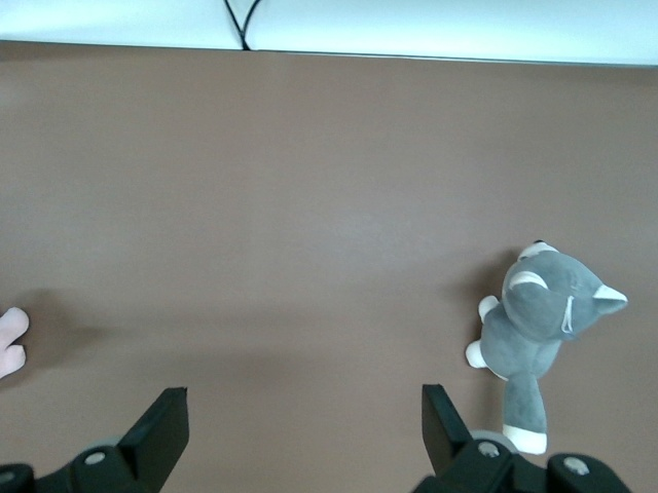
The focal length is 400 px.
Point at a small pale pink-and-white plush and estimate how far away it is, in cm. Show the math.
Pixel: (14, 323)
Edge pixels: (14, 307), (14, 371)
Apparent size = 371 - 307 = 64 px
Physical size ≈ 9.3 cm
Distance = focal length * physical size / apparent size = 400 * 9.3 / 64 = 58.1 cm
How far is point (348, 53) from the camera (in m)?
0.632
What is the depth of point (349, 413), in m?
0.607
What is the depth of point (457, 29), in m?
0.592
